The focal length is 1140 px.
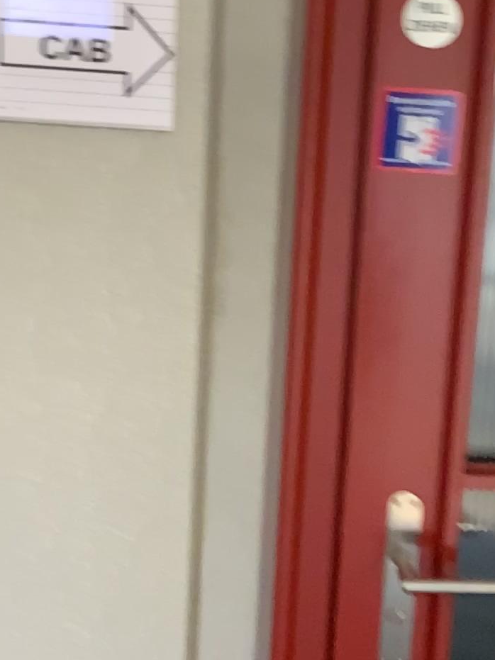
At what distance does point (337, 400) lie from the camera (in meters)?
1.35

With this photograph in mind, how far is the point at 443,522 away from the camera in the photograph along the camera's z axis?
4.53ft

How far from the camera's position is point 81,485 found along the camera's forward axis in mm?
1300

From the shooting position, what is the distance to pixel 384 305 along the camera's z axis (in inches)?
51.8

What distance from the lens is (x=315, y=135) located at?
50.3 inches

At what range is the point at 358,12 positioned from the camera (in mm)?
1243

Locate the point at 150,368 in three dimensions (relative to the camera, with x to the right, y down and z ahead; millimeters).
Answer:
(-107, 43, 1266)

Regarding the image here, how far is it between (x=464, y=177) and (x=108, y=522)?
56cm

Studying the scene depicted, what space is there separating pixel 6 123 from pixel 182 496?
45cm

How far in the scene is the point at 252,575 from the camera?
1.32 meters

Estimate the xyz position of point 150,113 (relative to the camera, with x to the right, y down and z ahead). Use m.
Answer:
(-0.10, -0.23, 1.19)

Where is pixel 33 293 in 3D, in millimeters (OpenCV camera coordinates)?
(-231, -39, 1242)

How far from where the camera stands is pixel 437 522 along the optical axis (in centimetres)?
138

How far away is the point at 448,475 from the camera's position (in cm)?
136
